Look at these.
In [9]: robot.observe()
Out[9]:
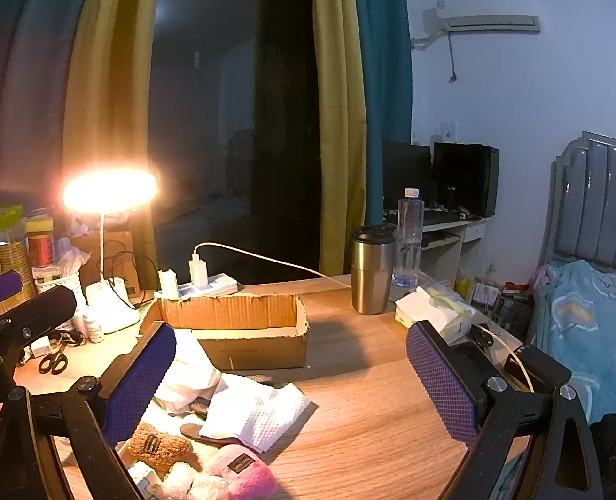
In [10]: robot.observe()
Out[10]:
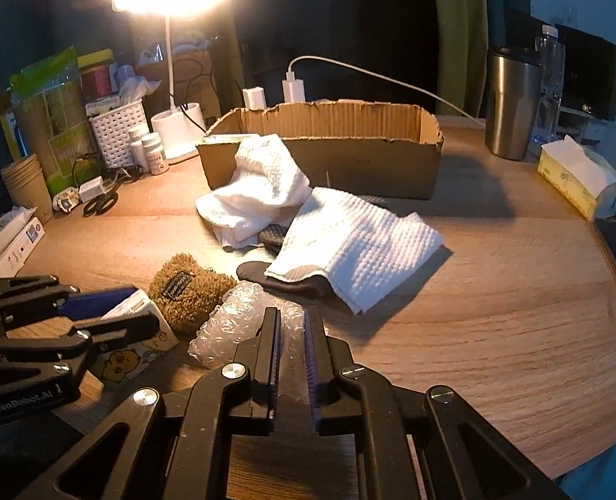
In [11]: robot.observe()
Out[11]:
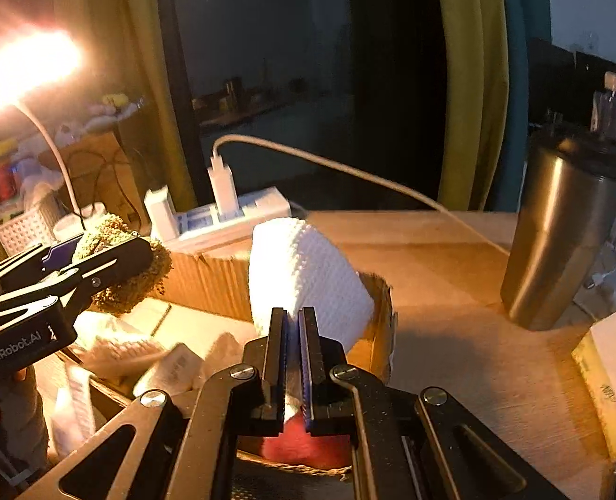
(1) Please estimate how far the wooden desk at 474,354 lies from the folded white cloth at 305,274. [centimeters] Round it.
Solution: Approximately 17 cm.
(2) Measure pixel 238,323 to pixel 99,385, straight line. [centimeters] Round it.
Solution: Estimated: 14 cm.
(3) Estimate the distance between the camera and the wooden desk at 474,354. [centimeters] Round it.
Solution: Approximately 20 cm.
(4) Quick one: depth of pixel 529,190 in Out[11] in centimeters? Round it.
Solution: About 17 cm from the camera.
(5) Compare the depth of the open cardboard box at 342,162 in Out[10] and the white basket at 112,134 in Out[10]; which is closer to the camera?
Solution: the open cardboard box
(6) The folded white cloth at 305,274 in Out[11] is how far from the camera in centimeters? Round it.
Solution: Maybe 14 cm.
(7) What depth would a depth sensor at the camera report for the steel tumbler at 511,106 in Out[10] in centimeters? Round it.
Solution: About 29 cm from the camera.
